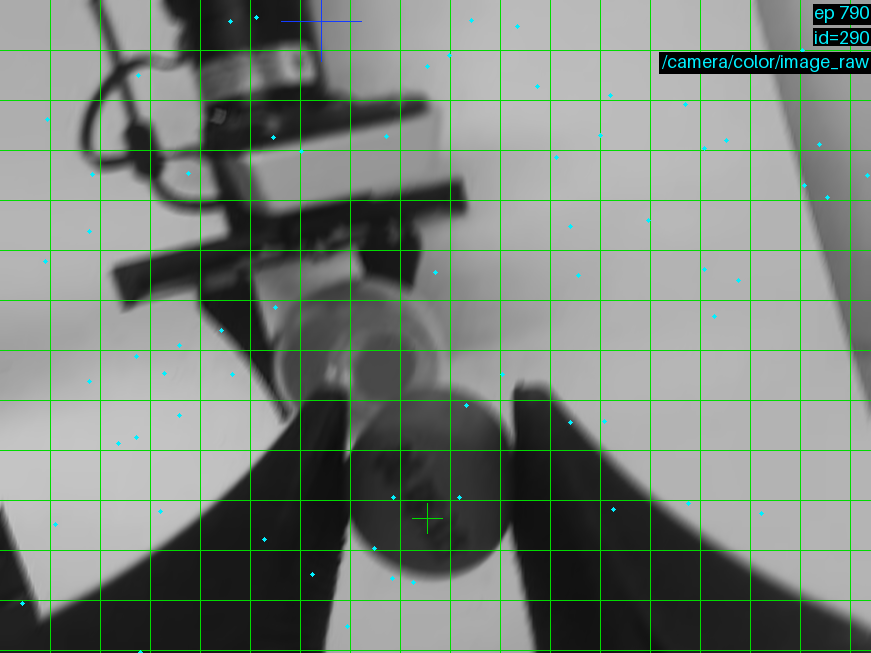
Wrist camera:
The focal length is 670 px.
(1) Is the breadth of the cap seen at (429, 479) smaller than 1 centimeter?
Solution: no
